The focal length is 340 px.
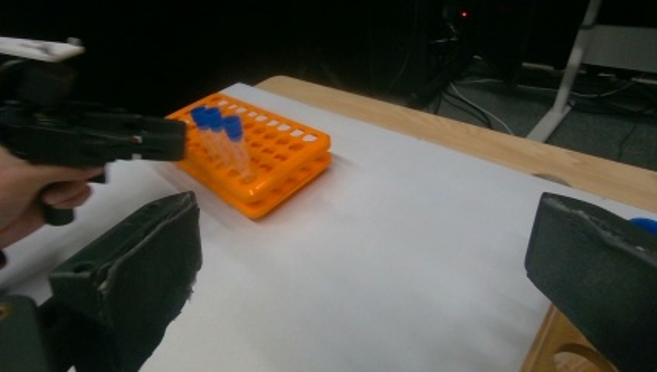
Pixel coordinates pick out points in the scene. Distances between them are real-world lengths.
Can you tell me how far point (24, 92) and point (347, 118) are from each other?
14.12 inches

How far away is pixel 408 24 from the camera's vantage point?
55.70 inches

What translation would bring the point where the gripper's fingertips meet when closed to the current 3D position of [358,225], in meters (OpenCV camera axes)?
(0.022, 0.030, 0.223)

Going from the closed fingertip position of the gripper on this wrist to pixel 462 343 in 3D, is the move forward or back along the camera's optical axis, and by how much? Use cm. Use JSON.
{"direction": "forward", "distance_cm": 12.4}

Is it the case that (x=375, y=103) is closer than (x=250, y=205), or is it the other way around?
(x=250, y=205)

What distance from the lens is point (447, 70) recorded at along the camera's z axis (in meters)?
1.80

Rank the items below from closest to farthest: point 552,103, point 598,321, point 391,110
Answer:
point 598,321 < point 391,110 < point 552,103

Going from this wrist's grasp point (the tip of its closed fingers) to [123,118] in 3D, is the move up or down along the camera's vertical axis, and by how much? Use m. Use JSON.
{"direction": "up", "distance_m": 0.072}

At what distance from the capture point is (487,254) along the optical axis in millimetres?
289

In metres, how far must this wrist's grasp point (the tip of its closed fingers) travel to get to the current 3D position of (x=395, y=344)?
0.17

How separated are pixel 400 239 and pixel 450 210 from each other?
0.207ft

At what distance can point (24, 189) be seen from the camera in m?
0.27

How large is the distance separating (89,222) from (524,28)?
161.7cm

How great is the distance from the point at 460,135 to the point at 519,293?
0.850 ft

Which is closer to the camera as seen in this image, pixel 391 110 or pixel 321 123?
pixel 321 123

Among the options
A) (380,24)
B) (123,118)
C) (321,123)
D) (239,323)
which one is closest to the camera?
(239,323)

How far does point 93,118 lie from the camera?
302mm

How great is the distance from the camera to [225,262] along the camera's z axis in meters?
0.32

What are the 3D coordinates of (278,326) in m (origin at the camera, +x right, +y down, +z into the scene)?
(-0.039, 0.110, 0.265)

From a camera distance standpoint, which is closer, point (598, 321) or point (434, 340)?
point (598, 321)

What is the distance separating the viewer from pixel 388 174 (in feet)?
1.28

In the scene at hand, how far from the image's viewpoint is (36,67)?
0.814 feet

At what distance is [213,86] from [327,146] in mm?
1060

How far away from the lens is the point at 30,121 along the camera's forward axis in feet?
0.84

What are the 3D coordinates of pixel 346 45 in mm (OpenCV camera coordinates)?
(88, -655, 1560)

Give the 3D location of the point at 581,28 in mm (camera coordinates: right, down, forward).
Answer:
(964, -599, 1263)

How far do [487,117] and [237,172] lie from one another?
1544 mm
